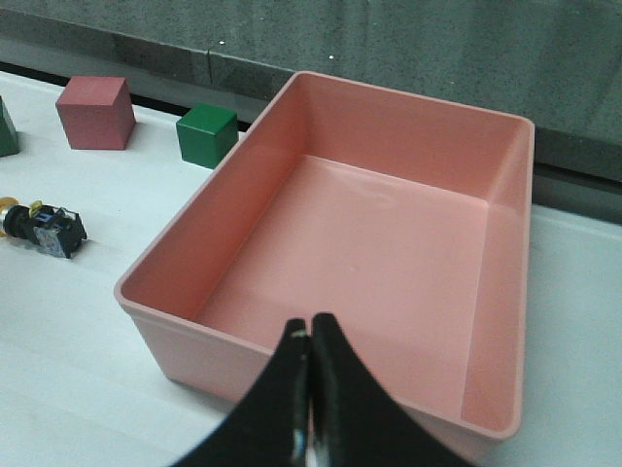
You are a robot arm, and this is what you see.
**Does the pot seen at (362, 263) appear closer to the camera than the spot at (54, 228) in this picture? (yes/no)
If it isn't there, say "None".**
None

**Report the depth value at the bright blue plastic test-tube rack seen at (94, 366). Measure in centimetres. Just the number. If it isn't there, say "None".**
None

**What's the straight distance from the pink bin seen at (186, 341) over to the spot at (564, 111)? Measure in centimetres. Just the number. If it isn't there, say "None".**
42.2

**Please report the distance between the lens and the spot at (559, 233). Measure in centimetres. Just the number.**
49.2

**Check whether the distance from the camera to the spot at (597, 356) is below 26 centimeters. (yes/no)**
no

